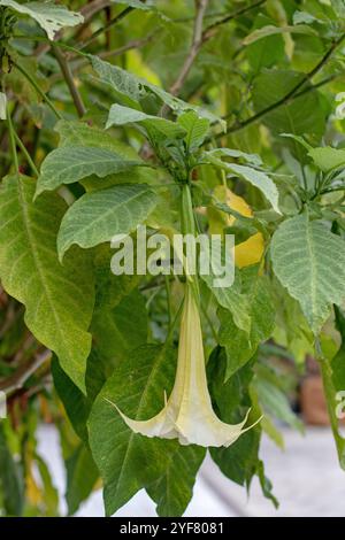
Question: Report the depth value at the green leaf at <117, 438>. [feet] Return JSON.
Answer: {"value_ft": 4.8}

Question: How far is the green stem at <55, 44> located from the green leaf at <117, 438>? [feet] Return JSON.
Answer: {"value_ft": 1.4}

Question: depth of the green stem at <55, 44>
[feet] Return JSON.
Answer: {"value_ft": 5.1}

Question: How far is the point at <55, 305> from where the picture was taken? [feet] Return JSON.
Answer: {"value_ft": 4.7}

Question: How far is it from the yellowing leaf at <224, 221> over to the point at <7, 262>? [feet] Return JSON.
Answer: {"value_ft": 1.3}

